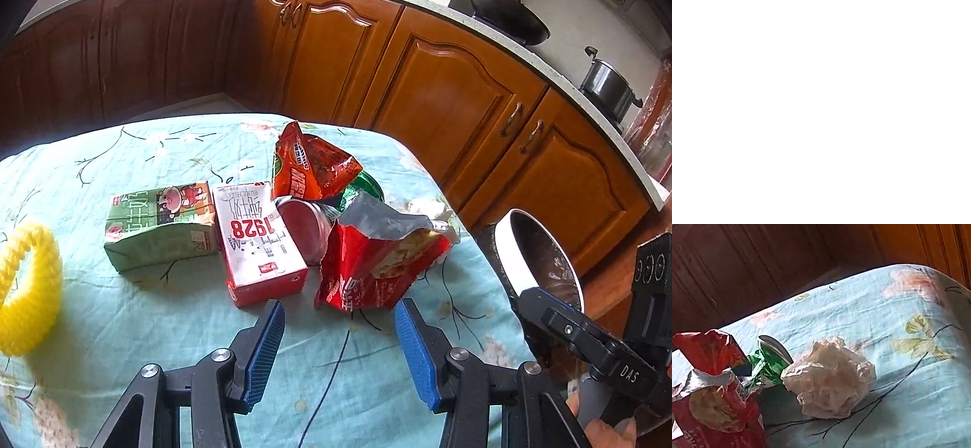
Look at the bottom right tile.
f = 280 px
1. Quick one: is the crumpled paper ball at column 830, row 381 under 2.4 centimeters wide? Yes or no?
No
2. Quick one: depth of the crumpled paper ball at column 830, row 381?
18.6 centimeters
